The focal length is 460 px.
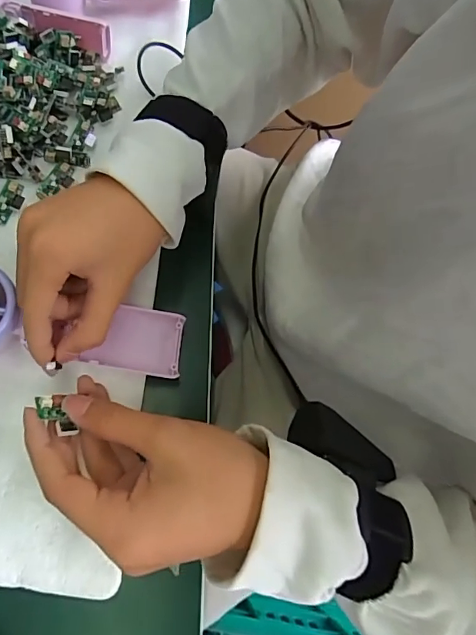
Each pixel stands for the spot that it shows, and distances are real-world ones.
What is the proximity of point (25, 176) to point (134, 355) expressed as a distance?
0.585ft

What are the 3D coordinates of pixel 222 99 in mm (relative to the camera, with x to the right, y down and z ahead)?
(-11, -147, 286)

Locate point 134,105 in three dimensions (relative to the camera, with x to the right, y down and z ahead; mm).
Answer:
(-97, -199, 388)

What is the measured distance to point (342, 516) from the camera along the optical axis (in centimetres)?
26.1

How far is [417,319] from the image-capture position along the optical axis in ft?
0.867

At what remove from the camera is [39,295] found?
0.249 meters

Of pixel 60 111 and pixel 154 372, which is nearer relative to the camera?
pixel 154 372

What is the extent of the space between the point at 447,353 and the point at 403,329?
25mm

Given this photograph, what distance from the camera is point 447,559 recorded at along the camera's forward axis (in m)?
0.289

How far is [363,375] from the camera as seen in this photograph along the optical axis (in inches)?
12.74

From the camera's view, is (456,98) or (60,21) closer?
(456,98)

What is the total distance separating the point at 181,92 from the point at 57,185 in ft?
0.438

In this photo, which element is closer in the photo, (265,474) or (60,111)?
(265,474)

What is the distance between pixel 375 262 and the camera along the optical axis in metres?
0.333

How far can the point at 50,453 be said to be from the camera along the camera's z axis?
25.0 cm

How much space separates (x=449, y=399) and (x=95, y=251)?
0.685 feet

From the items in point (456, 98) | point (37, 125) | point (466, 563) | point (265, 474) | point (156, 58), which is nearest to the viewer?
point (456, 98)

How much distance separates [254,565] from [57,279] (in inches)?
6.96

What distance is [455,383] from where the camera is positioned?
0.269 m

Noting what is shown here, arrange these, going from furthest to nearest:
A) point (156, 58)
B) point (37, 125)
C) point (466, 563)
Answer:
1. point (156, 58)
2. point (37, 125)
3. point (466, 563)

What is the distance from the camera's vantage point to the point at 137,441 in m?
0.256

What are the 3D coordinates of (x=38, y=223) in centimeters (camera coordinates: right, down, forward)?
(-11.4, -5.4, 24.1)

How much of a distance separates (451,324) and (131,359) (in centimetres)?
18.8
